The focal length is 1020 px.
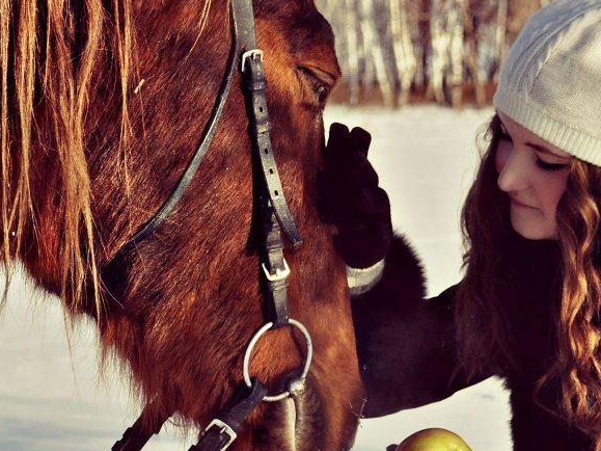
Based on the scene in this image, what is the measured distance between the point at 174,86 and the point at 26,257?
352 mm

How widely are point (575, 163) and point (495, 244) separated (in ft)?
1.12

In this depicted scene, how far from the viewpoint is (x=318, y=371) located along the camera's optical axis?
1682 mm

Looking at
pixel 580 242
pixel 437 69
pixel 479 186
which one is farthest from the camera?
pixel 437 69

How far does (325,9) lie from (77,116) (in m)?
30.8

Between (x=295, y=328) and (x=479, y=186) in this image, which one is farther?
(x=479, y=186)

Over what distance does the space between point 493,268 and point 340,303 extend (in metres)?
0.49

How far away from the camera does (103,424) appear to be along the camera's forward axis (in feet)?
16.1

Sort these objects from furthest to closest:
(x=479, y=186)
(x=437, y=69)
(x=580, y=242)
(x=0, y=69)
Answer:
1. (x=437, y=69)
2. (x=479, y=186)
3. (x=580, y=242)
4. (x=0, y=69)

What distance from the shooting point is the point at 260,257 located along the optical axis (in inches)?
62.9

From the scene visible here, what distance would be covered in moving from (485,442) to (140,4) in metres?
3.28

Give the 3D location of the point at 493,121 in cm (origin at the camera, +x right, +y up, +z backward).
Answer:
(41, 22, -217)

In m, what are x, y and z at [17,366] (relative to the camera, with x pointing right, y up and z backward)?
(-1.63, -0.81, -5.86)

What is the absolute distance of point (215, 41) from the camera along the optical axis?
1.52 meters

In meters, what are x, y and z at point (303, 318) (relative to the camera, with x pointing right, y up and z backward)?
(0.01, -0.15, -1.66)

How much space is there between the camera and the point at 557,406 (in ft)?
6.27

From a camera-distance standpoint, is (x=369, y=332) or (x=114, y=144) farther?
(x=369, y=332)

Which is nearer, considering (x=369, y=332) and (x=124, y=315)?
(x=124, y=315)

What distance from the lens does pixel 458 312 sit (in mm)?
2175

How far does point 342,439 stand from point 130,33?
0.76m

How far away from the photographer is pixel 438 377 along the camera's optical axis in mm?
2310

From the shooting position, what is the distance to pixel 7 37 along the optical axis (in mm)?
1401

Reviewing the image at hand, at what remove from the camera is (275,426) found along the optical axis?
1657mm
